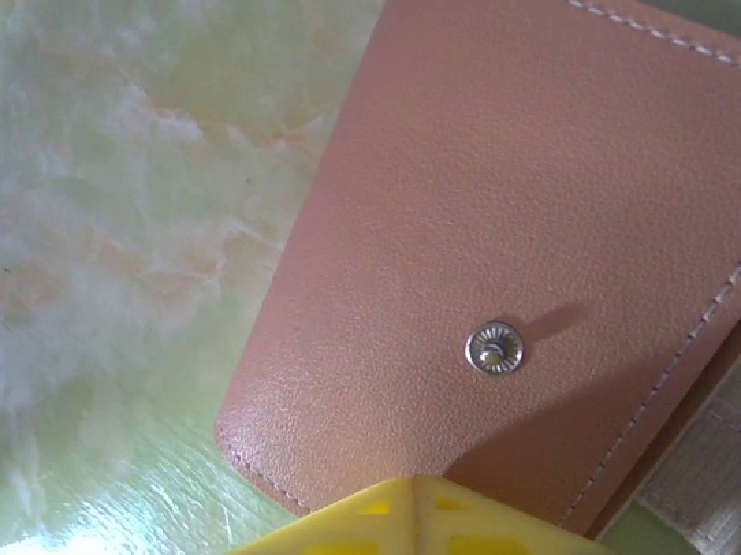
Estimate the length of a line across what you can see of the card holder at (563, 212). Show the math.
True size: about 7.2 cm
Edges: (310, 191), (714, 354)
Size in pixels = sqrt((714 - 310)^2 + (354 - 191)^2) = 436 px
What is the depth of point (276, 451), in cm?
10.7
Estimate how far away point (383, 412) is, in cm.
9.6
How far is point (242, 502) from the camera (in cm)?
13.6
